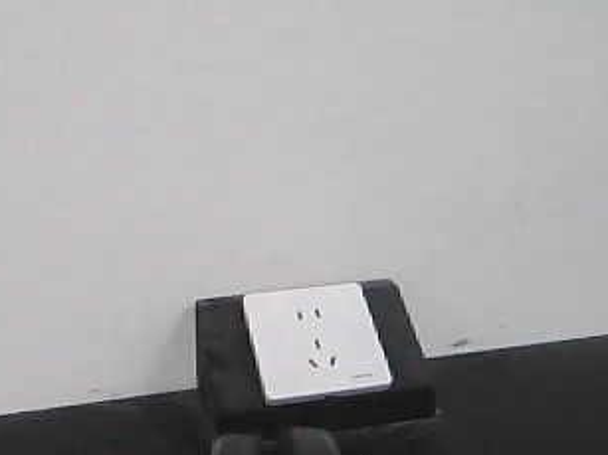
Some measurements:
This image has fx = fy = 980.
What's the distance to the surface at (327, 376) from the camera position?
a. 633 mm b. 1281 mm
a. 633 mm
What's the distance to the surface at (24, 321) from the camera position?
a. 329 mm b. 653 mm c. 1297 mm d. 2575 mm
b. 653 mm
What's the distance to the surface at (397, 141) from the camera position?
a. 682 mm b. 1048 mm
a. 682 mm
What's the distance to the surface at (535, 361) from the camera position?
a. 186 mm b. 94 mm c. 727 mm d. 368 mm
c. 727 mm
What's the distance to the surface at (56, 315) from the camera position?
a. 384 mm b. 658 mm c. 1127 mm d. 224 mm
b. 658 mm
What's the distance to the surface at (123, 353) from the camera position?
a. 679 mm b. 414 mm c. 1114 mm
a. 679 mm
